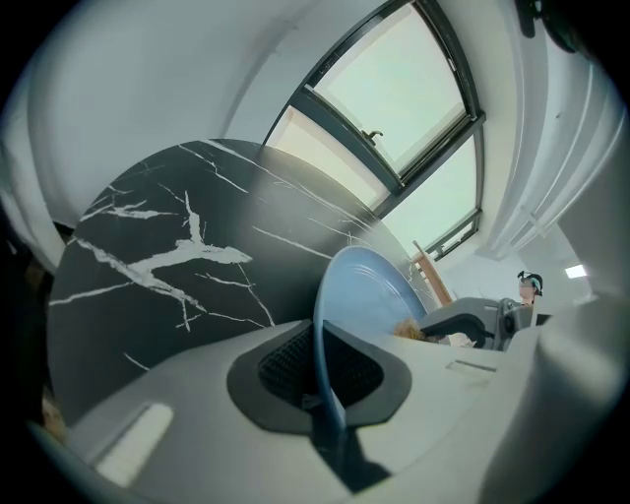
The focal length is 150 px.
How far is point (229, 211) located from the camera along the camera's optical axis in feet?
0.446

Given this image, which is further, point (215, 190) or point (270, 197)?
point (270, 197)

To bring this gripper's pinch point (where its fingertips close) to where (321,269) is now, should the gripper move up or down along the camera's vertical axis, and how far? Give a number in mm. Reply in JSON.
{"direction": "up", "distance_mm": 31}

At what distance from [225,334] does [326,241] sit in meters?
0.167

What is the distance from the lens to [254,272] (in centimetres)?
11.5

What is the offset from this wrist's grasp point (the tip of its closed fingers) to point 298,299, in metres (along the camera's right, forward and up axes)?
(-0.021, 0.015, 0.010)

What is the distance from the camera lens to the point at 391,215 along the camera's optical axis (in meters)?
1.164

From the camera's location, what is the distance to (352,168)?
79.2 cm

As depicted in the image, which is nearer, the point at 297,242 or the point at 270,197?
the point at 297,242

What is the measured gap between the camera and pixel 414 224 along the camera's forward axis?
1384 mm

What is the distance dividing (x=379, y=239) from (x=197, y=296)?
422mm

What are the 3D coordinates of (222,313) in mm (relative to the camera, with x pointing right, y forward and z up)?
(-58, 82, -41)

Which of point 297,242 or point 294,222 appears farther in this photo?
point 294,222

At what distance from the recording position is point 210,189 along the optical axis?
0.135m

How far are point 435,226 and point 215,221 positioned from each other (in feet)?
7.064

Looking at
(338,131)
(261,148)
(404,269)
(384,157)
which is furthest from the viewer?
(384,157)

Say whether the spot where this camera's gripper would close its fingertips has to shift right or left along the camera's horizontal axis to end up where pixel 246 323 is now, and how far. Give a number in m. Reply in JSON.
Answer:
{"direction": "left", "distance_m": 0.052}

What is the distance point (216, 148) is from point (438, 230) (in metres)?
2.337

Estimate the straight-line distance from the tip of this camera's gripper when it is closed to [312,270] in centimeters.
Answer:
5.9

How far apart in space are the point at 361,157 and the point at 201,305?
2.891 feet

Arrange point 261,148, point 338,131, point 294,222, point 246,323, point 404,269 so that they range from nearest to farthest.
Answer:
point 246,323 < point 294,222 < point 261,148 < point 404,269 < point 338,131

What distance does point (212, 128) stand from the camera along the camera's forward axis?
0.831 ft

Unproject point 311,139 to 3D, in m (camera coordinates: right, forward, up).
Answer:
(-0.012, 0.622, 0.532)

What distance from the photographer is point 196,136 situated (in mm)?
222

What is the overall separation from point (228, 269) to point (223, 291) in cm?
1.9

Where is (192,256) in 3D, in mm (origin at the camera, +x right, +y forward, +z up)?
(-87, 89, -5)

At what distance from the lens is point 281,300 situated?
0.114 metres
